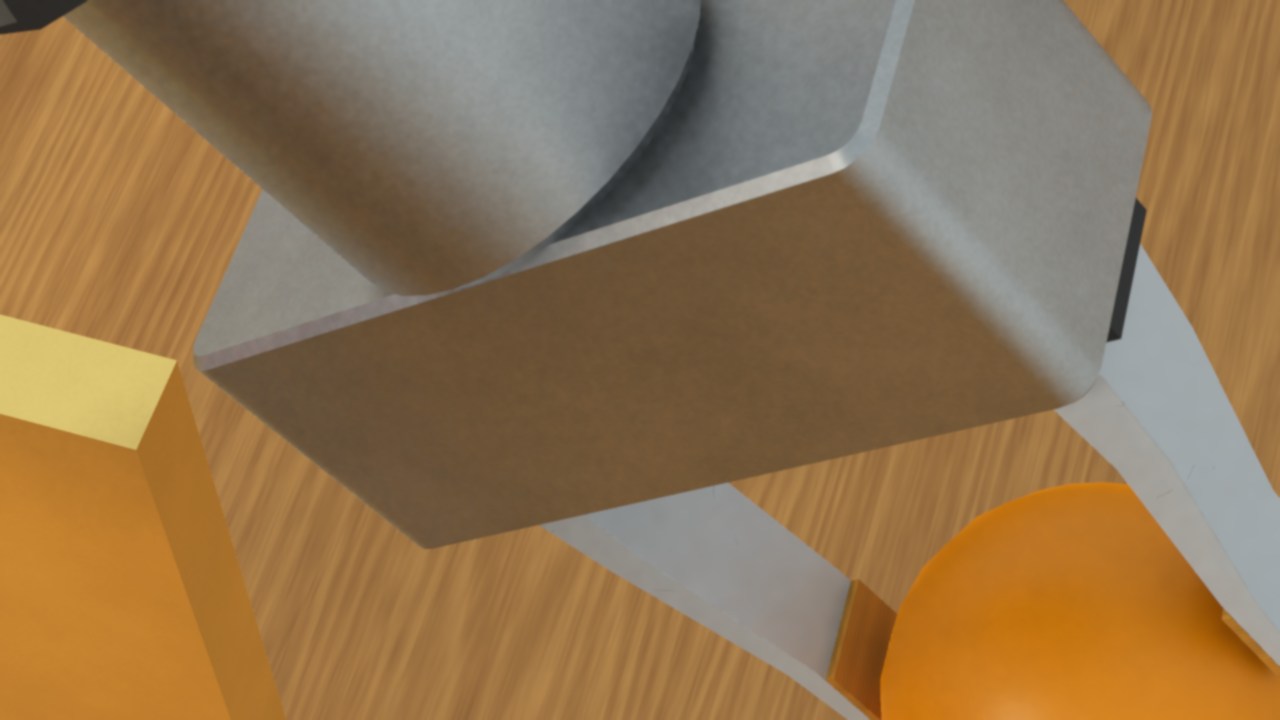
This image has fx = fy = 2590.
depth reading for the spot at (228, 74):
0.33 m
measured distance the spot at (1096, 21) to the spot at (161, 584):
1.38 m
which nearer the spot at (835, 352) or the spot at (161, 584):
the spot at (835, 352)
deeper object, the spot at (1096, 21) vs the spot at (635, 473):
the spot at (1096, 21)
camera-to-spot at (109, 545) distance:
0.52 m
the spot at (970, 252) camera range:
0.33 m
